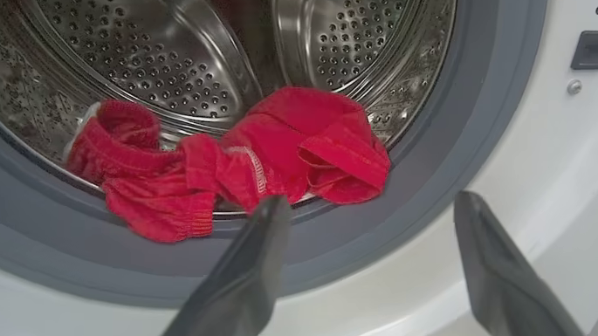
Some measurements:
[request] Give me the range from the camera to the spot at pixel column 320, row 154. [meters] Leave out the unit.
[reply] 0.292
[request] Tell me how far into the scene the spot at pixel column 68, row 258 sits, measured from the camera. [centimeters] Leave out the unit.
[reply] 26.7
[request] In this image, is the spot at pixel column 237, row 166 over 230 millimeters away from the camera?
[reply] Yes
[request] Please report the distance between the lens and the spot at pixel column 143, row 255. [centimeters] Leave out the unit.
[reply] 29.4
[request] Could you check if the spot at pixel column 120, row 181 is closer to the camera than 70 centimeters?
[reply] Yes
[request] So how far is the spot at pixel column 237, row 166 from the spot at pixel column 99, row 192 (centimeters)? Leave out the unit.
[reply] 9.4
